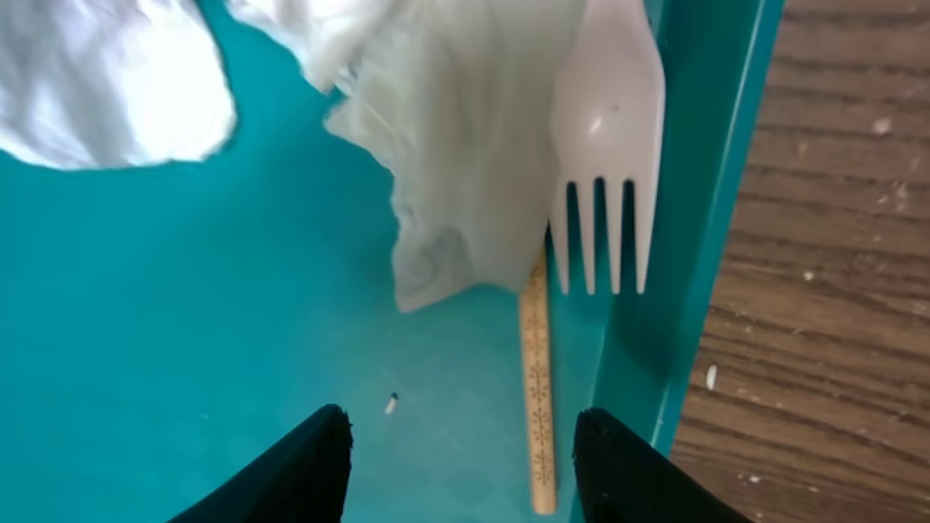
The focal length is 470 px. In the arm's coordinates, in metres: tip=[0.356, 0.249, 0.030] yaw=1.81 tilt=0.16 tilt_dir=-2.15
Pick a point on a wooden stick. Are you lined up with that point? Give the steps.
Wooden stick: pixel (538, 379)
Where the gripper would land: (474, 356)
Gap right in the image ≈ 0.016 m
Gap up in the image ≈ -0.005 m
Image right, in the arm's axes = (cos(yaw), sin(yaw)) = (cos(1.81), sin(1.81)) = (-0.237, 0.972)
Image up, in the arm's axes = (-sin(yaw), cos(yaw)) = (-0.972, -0.237)
Move = gap right × image right + gap up × image up = 0.016 × (-0.237, 0.972) + (-0.005) × (-0.972, -0.237) = (0.001, 0.017) m
Goal = tip + move = (0.356, 0.249) + (0.001, 0.017) = (0.357, 0.266) m
Length of the move = √(0.001² + 0.017²) = 0.017 m
Lined up (within 0.02 m)? 0.017 < 0.02, so yes
